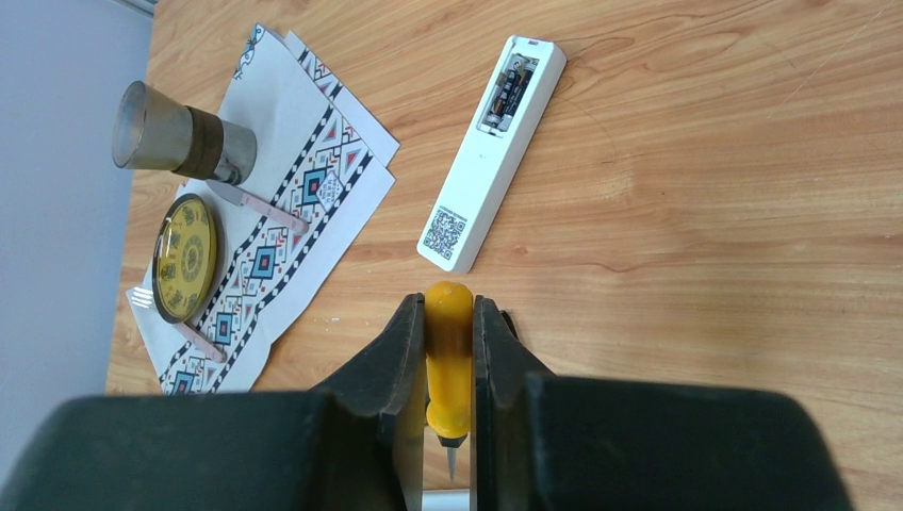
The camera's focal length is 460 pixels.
Question: Scanning the photo bottom row first and moving up, which gets encountered earlier, the white remote at pixel x=531, y=61 or the screwdriver at pixel x=446, y=297?
Answer: the screwdriver

Question: With view-space z negative in front of the camera, would the white remote at pixel x=531, y=61 or the screwdriver at pixel x=446, y=297 have a z of smaller magnitude? Answer the screwdriver at pixel x=446, y=297 or the white remote at pixel x=531, y=61.
Answer: the screwdriver

